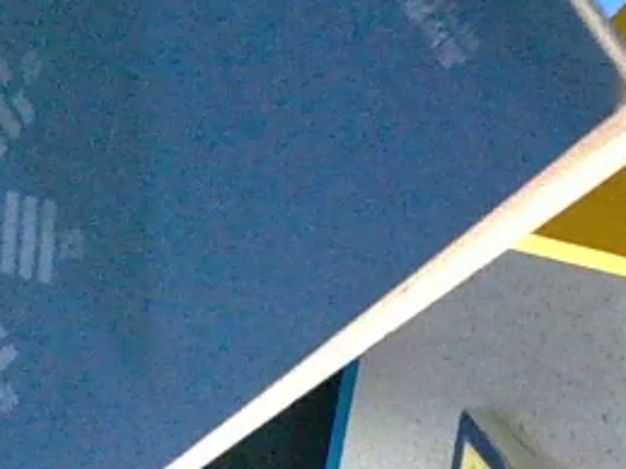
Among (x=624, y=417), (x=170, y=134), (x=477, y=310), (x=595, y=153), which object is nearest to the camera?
(x=595, y=153)

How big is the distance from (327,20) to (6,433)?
67 millimetres

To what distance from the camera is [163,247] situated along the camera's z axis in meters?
0.11

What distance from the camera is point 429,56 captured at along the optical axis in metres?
0.09

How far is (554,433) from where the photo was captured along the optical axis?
0.45m

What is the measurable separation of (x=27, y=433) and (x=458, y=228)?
64mm

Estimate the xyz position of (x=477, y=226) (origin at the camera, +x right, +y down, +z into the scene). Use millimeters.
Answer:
(15, -1, 84)

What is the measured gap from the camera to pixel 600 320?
43.2 cm

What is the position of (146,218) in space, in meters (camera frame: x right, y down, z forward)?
(-0.018, -0.002, 0.107)

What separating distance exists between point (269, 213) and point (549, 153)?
1.18 inches

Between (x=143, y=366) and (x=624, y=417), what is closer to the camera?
(x=143, y=366)

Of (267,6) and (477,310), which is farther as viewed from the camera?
(477,310)

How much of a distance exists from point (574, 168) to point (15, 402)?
76 mm

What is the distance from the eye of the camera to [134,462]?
11.0 centimetres

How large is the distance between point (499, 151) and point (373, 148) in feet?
0.04

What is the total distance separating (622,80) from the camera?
7.8cm

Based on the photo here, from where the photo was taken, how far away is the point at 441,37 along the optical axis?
3.39 inches

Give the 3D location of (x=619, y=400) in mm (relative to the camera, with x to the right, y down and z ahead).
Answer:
(135, 73, 401)

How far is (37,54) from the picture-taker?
115 millimetres

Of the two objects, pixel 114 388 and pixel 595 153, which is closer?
pixel 595 153

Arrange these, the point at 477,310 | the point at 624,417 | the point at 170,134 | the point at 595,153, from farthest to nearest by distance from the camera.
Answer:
1. the point at 477,310
2. the point at 624,417
3. the point at 170,134
4. the point at 595,153

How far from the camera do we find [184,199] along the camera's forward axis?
10.4 cm
